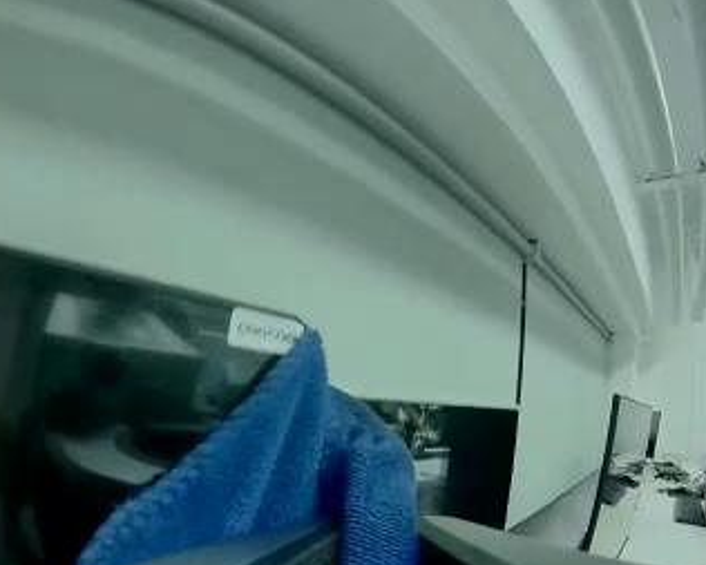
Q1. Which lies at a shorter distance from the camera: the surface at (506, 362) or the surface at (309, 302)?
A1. Pretty sure it's the surface at (309, 302).

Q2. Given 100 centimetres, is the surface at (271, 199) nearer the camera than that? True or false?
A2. True

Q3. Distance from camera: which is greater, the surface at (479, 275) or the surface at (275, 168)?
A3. The surface at (479, 275), by depth.

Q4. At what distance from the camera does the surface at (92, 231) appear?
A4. The depth is 38.3 centimetres.

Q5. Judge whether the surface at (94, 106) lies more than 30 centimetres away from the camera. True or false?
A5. True

